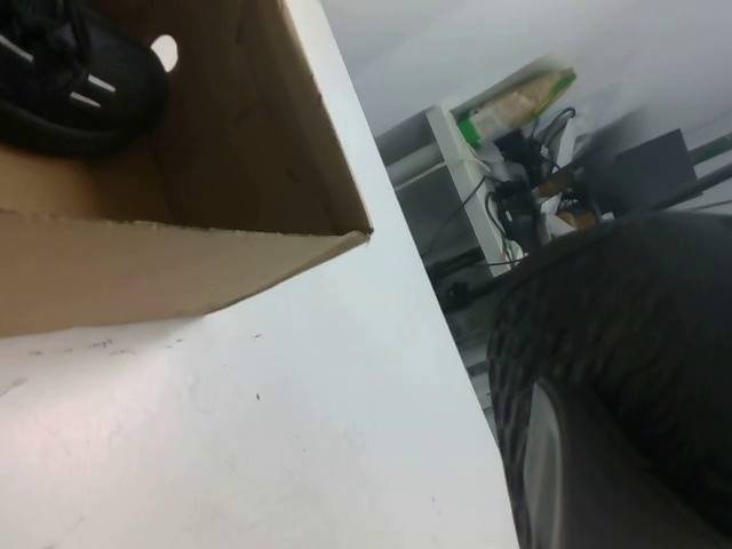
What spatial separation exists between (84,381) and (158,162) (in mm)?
157

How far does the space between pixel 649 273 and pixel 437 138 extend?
118.2 cm

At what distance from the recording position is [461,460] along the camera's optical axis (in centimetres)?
68.7

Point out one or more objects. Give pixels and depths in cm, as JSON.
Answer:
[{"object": "ribbed sole", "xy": [618, 344], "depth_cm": 11.9}]

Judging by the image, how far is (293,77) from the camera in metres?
0.38

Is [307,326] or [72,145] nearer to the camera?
[72,145]

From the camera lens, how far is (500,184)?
1338mm

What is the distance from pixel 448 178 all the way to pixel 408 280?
0.59 meters

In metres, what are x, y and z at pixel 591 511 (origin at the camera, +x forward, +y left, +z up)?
(0.072, -0.024, -0.023)

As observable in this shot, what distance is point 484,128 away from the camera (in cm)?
131.7

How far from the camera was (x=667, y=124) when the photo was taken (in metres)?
1.80

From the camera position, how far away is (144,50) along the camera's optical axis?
37.9 centimetres

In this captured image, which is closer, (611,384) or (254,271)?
(611,384)

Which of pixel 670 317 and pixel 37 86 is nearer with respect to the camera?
pixel 670 317

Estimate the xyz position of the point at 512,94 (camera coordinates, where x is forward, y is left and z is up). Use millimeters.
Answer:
(1286, -278, 361)

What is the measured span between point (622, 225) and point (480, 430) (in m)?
0.66

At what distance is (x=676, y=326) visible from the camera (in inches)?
4.40

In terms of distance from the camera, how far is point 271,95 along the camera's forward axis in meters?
0.39
